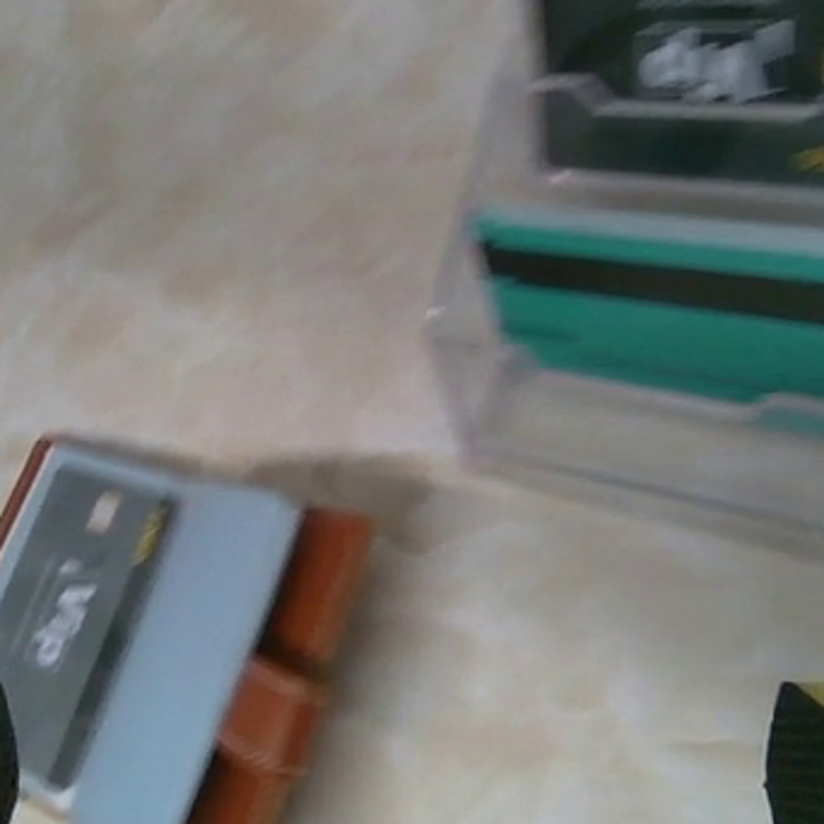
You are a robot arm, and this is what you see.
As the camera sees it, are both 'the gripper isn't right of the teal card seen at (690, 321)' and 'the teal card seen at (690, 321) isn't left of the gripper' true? yes
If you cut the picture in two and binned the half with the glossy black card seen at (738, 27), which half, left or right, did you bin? right
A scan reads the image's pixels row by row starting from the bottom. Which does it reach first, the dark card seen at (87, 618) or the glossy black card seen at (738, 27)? the dark card
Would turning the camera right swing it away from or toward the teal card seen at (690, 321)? toward
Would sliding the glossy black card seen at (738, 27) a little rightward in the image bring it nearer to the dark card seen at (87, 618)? no
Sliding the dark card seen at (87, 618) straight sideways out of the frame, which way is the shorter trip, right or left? left
